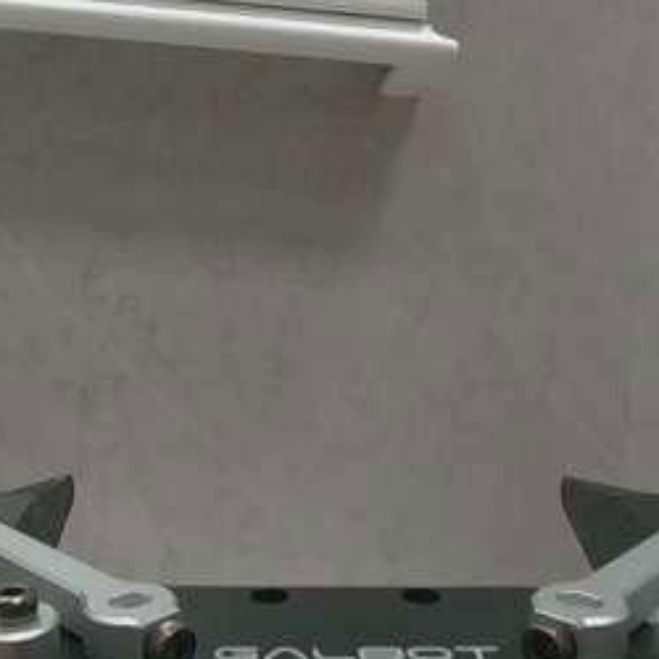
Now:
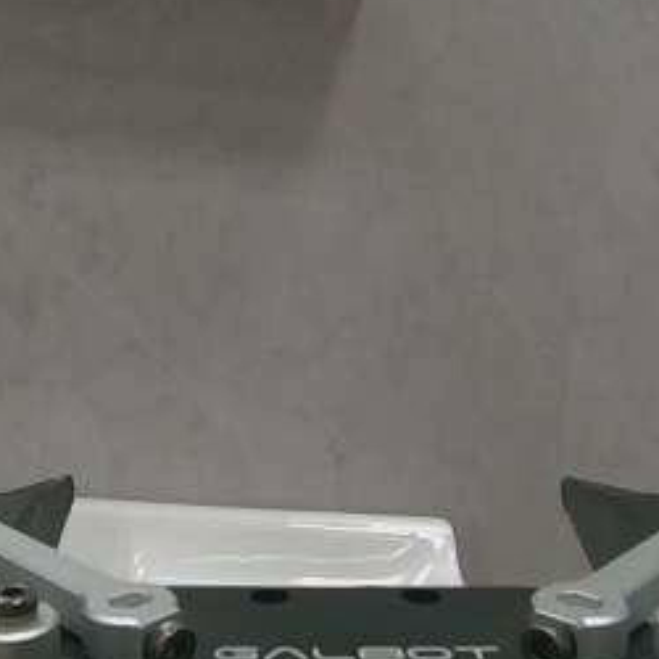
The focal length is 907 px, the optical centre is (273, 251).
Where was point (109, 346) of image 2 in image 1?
[164, 441]
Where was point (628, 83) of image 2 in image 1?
out of view
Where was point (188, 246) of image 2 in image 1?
[244, 343]
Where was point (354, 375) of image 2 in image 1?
[406, 474]
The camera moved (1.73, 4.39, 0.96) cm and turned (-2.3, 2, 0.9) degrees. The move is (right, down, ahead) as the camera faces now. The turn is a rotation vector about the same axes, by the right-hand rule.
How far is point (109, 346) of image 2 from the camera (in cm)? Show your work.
In image 1: (164, 441)
Lens distortion: small
With the camera's turn undone = (164, 441) rotated by (2.3, -2, -0.9) degrees = (135, 406)
Shift in y = 406 - 346 = 60 px
Pixels from centre = 406 - 251 = 155 px
Depth = (focal length × move down - pixels from centre × move ahead) / shift = (907 × 4.39 - 155 × 0.96) / 60 = (3981.73 - 148.8) / 60 = 3832.93 / 60 = 63.9 cm
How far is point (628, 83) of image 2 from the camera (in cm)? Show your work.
In image 1: out of view, so can't triangulate
Depth by eye ≈ 66.1 cm
